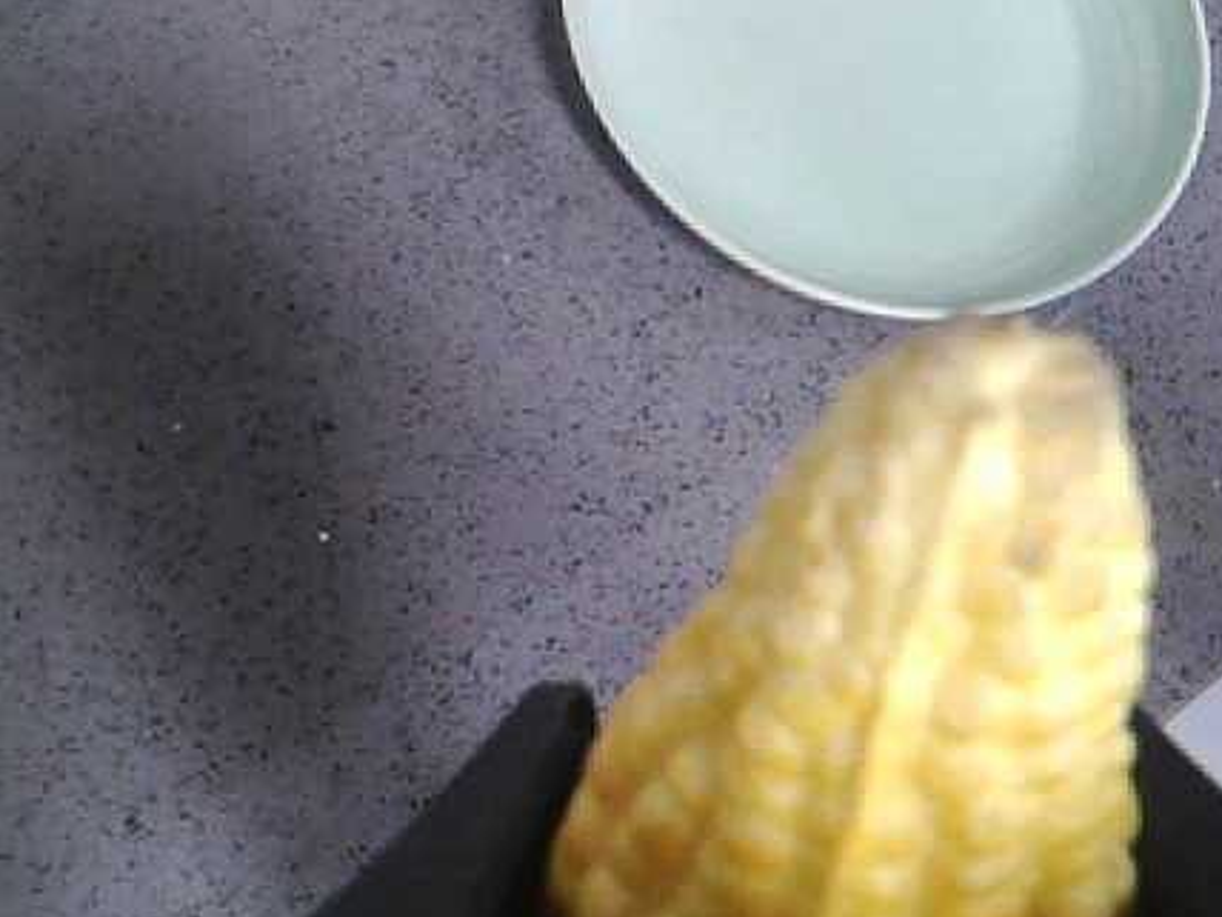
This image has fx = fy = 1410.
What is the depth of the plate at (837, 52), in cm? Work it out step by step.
Physical size ≈ 19.4 cm
Opposite edges: (575, 52), (1206, 52)
Apparent size = 1206 − 575 = 631 px
Depth = focal length × physical size / apparent size = 1410 × 19.4 / 631 = 43.4 cm
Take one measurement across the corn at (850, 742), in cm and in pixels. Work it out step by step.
Physical size ≈ 3.5 cm
Opposite edges: (605, 727), (1129, 760)
Apparent size = √((1129 − 605)² + (760 − 727)²) = 525 px
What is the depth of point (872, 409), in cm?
8.9
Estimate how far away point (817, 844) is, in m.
0.084
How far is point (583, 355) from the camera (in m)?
0.389
